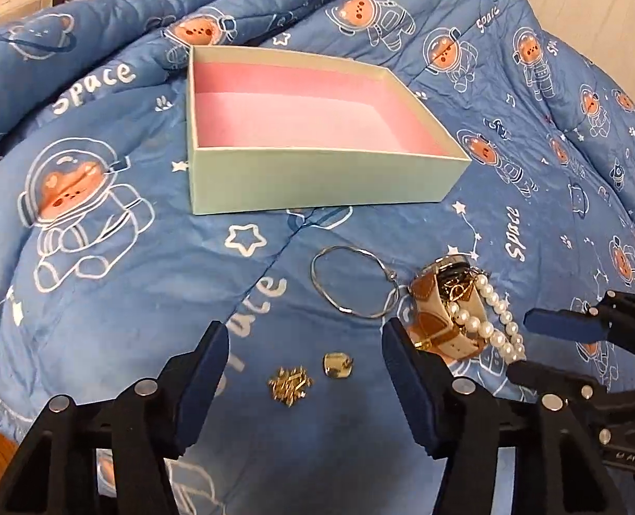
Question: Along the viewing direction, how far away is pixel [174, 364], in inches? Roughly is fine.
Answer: 4 inches

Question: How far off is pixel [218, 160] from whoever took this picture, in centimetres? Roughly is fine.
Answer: 15 centimetres

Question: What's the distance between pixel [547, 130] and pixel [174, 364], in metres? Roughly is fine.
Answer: 0.65 metres

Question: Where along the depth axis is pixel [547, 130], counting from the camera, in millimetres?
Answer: 447 millimetres

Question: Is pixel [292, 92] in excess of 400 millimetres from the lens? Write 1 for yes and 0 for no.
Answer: 0

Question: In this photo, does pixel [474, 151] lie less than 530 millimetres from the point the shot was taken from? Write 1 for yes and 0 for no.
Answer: 1

